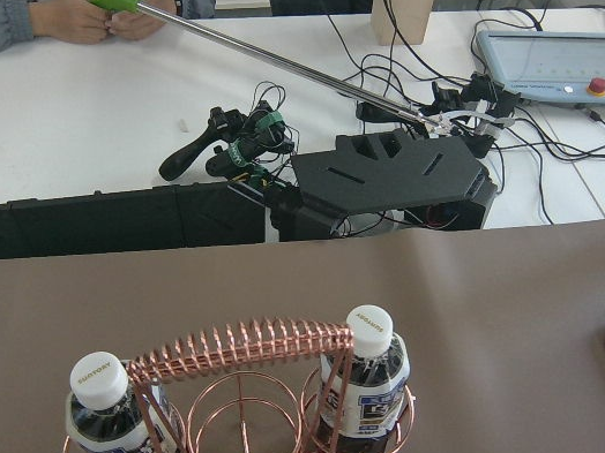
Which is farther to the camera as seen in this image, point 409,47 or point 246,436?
point 409,47

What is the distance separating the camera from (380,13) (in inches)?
43.12

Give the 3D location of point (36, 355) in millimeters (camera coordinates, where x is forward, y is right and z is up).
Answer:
(538, -270, -131)

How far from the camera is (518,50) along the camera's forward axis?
1.073 meters

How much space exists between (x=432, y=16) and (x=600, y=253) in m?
0.728

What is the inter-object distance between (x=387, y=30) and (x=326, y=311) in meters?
0.720

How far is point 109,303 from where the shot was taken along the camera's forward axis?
582 millimetres

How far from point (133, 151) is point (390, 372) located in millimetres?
666

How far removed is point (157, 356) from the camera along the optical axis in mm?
221

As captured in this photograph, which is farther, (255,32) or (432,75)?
(255,32)

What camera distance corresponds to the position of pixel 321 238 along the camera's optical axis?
65.8 cm

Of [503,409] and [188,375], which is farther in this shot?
[503,409]

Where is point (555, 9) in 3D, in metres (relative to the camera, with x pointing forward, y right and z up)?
(1.219, 0.568, 0.487)

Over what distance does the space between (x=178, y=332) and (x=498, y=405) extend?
0.332 metres

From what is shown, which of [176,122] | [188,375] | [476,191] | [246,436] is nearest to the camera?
[188,375]

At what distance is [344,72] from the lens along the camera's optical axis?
41.09 inches

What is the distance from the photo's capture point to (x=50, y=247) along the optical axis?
2.136 feet

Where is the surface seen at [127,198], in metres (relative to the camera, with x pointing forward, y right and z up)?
(0.619, -0.203, 0.032)

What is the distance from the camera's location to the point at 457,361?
0.559 m

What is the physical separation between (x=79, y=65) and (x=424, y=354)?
84.7cm

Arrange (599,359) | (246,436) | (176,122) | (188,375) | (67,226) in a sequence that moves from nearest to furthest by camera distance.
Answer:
(188,375) < (246,436) < (599,359) < (67,226) < (176,122)

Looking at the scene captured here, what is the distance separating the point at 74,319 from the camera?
0.567 m

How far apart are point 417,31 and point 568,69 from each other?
29.7 centimetres
